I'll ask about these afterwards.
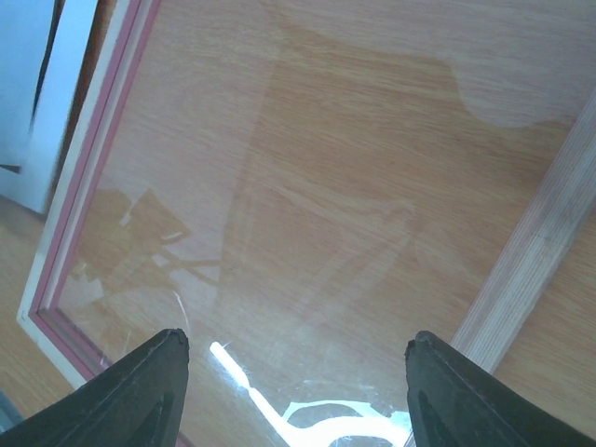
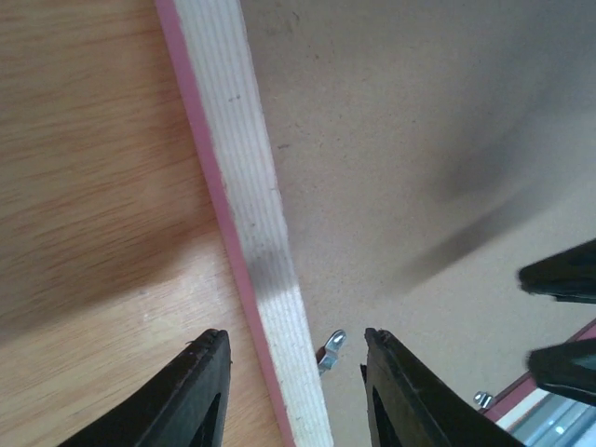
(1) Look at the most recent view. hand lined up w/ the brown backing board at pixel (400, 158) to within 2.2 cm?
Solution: nope
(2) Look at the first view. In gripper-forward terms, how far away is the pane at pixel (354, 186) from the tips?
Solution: Looks like 12.8 cm.
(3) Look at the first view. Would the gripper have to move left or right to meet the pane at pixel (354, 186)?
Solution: Right, judging by the image.
